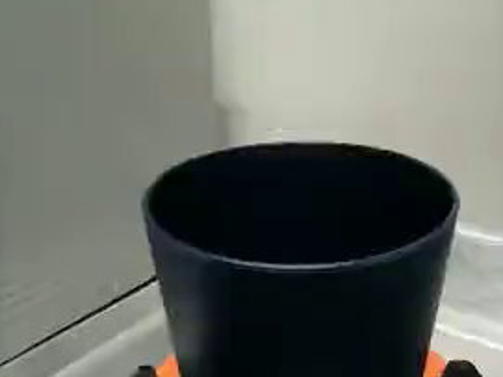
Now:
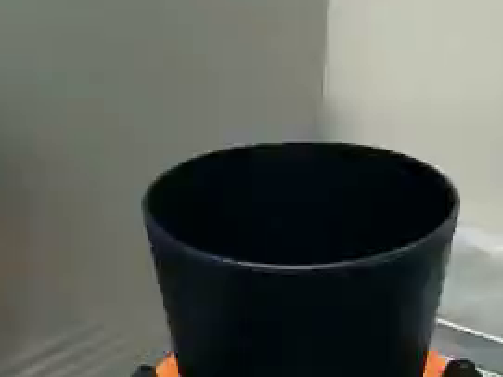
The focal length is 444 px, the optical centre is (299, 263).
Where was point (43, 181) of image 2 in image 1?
[11, 165]
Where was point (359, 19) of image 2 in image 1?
[243, 39]
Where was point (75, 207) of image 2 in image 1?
[32, 182]
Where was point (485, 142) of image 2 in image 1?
[336, 131]
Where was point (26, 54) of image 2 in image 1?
out of view
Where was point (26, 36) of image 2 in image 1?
out of view
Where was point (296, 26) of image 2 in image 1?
[185, 53]
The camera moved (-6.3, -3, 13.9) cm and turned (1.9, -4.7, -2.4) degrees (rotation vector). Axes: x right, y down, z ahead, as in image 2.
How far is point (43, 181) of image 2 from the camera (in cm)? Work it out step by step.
Match in image 1: (11, 165)
Lens distortion: small
Without the rotation = (11, 165) rotated by (-1.9, 4.7, 2.4) degrees = (66, 174)
Shift in x = 66 - 43 = 23 px
Pixels from centre = 66 - 299 = -233 px
Depth = (focal length × move right - pixels from centre × move ahead) / shift = (444 × (-6.3) - (-233) × 13.9) / 23 = (-2797.2 - (-3238.7)) / 23 = 441.5 / 23 = 19.2 cm
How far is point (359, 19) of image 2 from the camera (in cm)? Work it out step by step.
Match in image 1: (243, 39)
Lens distortion: small
Without the rotation = (243, 39) rotated by (-1.9, 4.7, 2.4) degrees = (289, 57)
Shift in x = 289 - 359 = -70 px
Pixels from centre = 289 - 299 = -10 px
Depth = (focal length × move right - pixels from centre × move ahead) / shift = (444 × (-6.3) - (-10) × 13.9) / (-70) = (-2797.2 - (-139)) / (-70) = -2658.2 / (-70) = 38.0 cm
